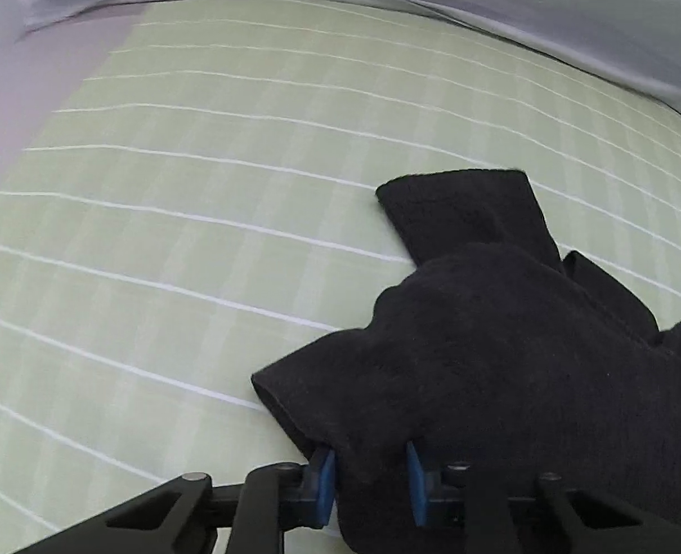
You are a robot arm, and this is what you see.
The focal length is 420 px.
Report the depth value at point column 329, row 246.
around 28.4 cm
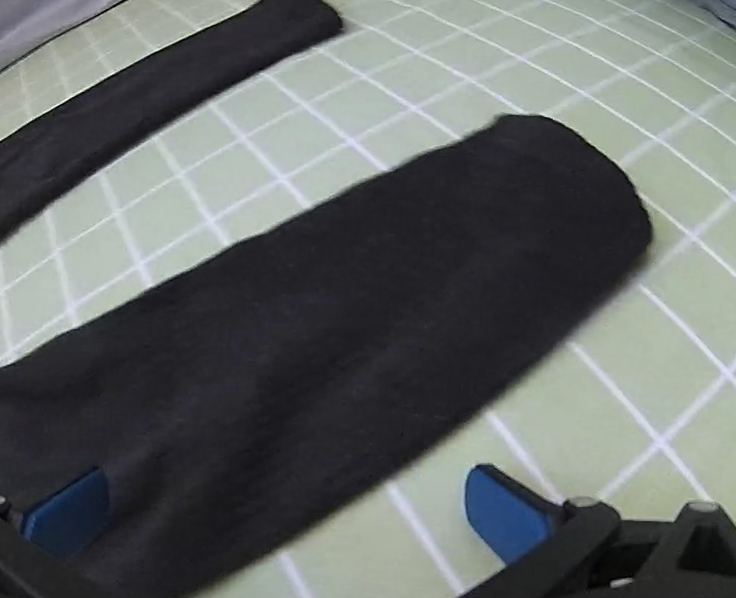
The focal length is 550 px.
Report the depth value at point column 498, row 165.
around 20.3 cm
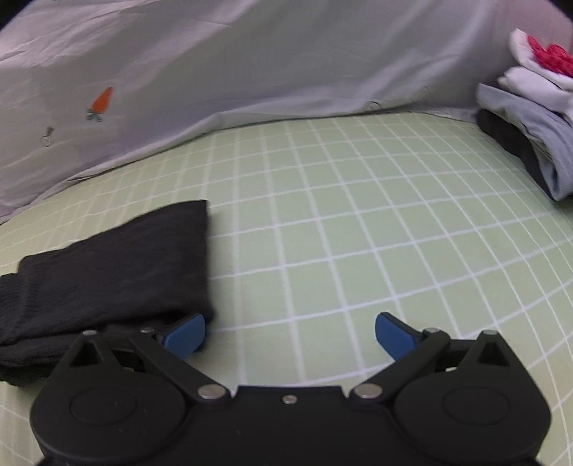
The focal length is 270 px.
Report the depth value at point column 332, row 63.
around 32.9 cm
